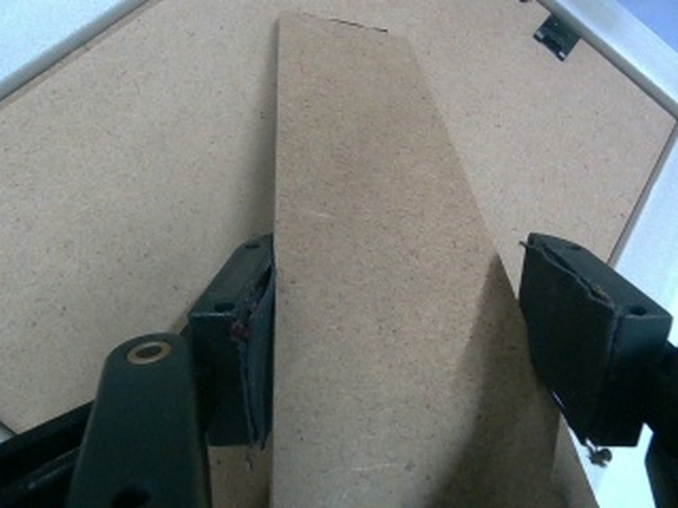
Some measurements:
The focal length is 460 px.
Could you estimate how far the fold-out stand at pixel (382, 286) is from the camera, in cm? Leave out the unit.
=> 8.1
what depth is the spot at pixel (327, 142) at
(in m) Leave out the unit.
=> 0.099
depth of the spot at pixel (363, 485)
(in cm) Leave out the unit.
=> 6.5
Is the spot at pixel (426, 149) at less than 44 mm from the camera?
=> nope
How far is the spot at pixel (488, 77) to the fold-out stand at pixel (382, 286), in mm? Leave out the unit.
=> 146
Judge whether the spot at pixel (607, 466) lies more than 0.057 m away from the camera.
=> yep
